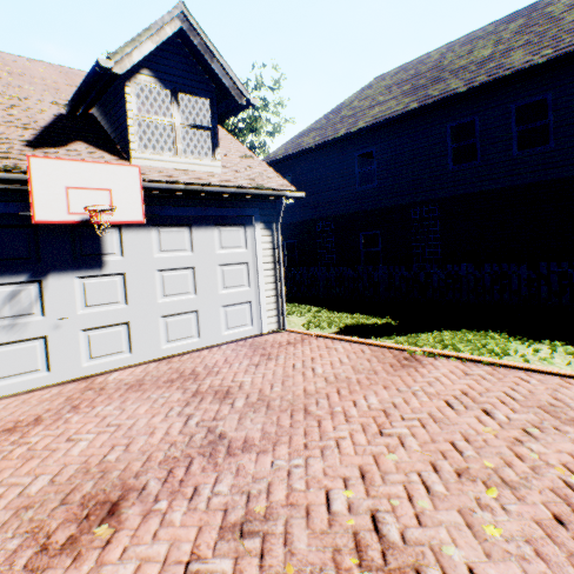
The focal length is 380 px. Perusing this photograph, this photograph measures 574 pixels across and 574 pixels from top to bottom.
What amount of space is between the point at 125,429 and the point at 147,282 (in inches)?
129

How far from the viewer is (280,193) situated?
8.91 m

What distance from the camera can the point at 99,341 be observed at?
21.6ft

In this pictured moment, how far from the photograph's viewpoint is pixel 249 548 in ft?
9.03

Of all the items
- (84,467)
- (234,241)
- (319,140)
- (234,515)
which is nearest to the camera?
(234,515)

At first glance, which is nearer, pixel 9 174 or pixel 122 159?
pixel 9 174

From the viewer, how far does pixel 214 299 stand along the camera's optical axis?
8259 millimetres

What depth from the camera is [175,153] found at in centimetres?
772

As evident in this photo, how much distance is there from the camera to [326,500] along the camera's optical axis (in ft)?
10.7

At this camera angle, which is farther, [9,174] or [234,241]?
[234,241]

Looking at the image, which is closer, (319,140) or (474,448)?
(474,448)

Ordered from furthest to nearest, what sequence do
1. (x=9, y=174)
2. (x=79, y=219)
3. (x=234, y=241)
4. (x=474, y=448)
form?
(x=234, y=241), (x=79, y=219), (x=9, y=174), (x=474, y=448)

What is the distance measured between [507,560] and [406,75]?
20.0m

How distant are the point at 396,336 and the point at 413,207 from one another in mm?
8294

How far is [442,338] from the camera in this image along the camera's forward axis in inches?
318

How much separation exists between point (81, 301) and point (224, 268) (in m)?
3.08

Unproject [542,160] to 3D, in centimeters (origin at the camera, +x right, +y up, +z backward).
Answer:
(775, 392, -1210)

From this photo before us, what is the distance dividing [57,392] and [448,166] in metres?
14.0

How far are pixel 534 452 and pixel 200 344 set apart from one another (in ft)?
19.4

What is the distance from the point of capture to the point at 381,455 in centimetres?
392

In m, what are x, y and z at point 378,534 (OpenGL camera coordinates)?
(0.64, -1.78, -2.89)

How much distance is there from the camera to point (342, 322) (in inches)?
384

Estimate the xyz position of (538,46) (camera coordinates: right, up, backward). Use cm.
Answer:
(800, 778, -1252)
